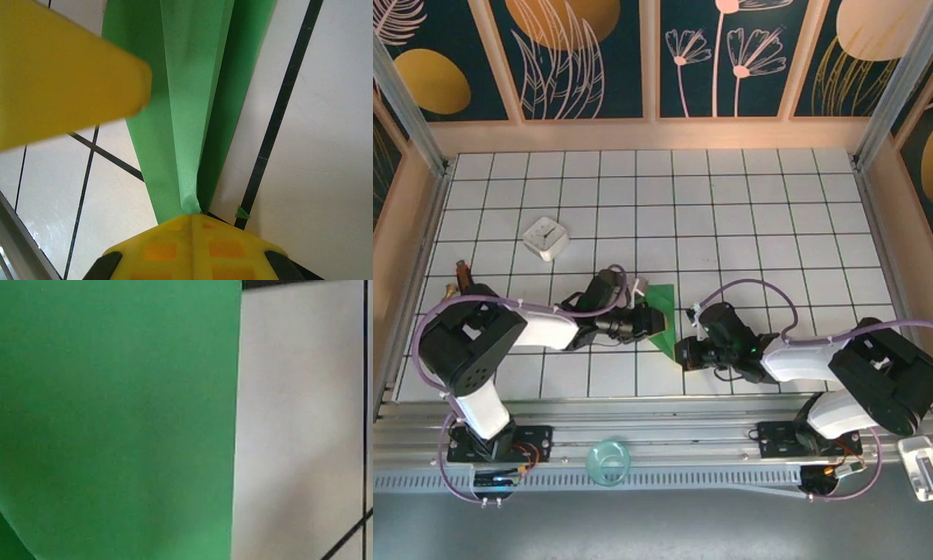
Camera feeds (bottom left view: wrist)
Operator: Can you tell how far the spot at (258,389) is from the camera? Round it.
Robot: It's roughly 14 cm from the lens.
Operator: How far is the spot at (244,535) from where the picture was taken? Round it.
Robot: The depth is 15 cm.
Operator: Depth of the spot at (343,303) from the viewer? Round it.
Robot: Approximately 18 cm.
Operator: Seen from the camera, which is farther off, the spot at (349,311) or the spot at (209,531)?
Robot: the spot at (349,311)
Operator: Work out how far the spot at (142,555) is from the camera's viewpoint. Round it.
Robot: The depth is 10 cm.
Operator: depth from camera for the spot at (285,302)
Round it.
Robot: I'd say 15 cm.
